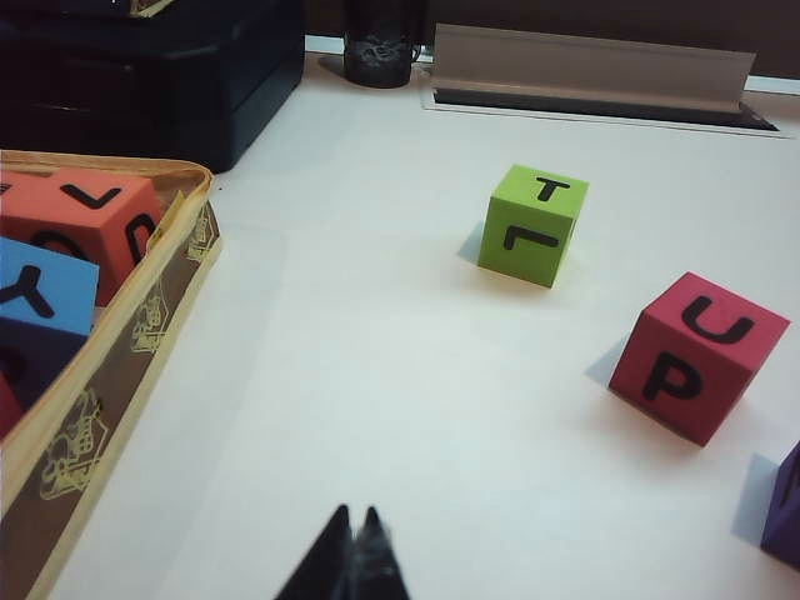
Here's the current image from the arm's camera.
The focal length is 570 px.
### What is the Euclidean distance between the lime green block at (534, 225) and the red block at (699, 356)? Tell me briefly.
It's about 4.8 inches.

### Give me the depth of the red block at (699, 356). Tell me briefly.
I'd estimate 9.7 inches.

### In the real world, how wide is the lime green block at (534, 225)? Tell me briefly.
Just about 2.0 inches.

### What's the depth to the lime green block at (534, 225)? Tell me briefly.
13.1 inches or so.

